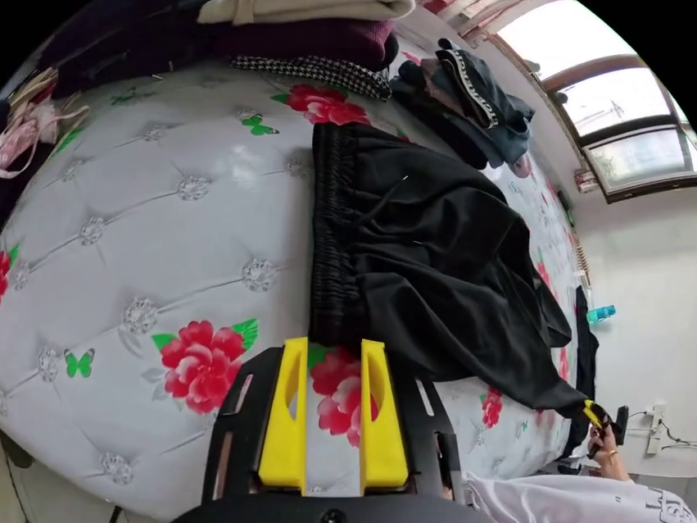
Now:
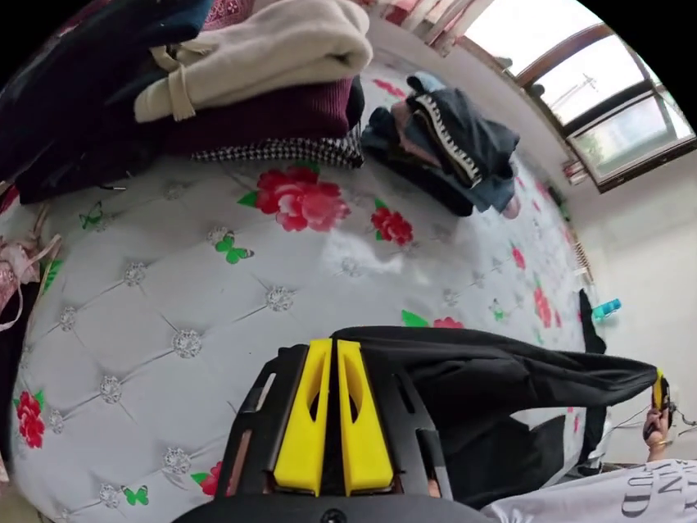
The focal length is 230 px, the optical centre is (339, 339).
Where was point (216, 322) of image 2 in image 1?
[229, 174]
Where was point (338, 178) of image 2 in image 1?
[364, 104]
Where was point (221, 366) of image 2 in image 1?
[223, 212]
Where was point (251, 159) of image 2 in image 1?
[286, 73]
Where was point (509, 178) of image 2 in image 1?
[522, 132]
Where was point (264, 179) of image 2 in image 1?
[297, 88]
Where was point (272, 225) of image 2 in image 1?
[299, 118]
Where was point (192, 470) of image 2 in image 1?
[155, 327]
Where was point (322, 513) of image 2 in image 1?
on the gripper
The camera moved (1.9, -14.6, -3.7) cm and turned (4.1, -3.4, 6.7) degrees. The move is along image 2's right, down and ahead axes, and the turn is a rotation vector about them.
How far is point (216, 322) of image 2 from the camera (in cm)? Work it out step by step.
In image 1: (229, 174)
Lens distortion: too large to triangulate
Depth ≈ 27.7 cm
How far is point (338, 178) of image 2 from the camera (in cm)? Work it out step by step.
In image 1: (364, 104)
Lens distortion: too large to triangulate
Depth ≈ 39.1 cm
